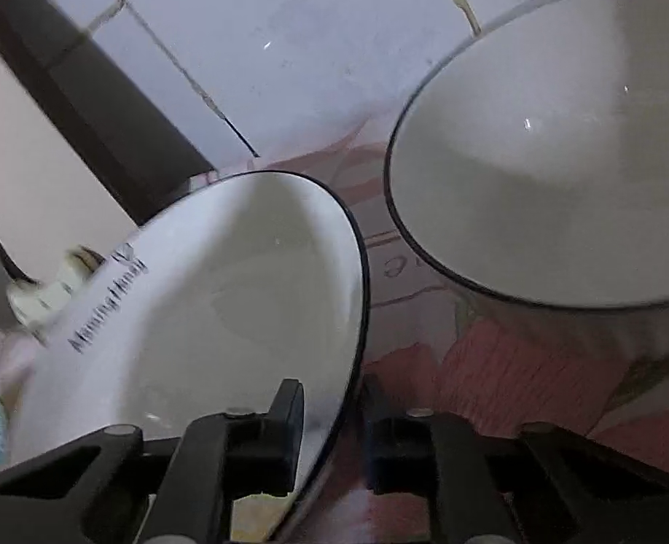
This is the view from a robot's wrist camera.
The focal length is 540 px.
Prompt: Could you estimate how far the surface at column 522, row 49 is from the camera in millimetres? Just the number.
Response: 150

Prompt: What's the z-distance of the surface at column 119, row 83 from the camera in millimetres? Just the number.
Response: 292

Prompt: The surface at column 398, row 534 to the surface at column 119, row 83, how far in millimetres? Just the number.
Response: 283

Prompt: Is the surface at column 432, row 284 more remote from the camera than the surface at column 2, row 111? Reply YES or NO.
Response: NO

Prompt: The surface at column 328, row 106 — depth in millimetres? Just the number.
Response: 285

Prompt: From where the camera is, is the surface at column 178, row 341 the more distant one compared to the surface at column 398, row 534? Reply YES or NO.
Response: YES

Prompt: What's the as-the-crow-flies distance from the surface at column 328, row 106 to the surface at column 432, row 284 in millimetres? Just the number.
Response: 147

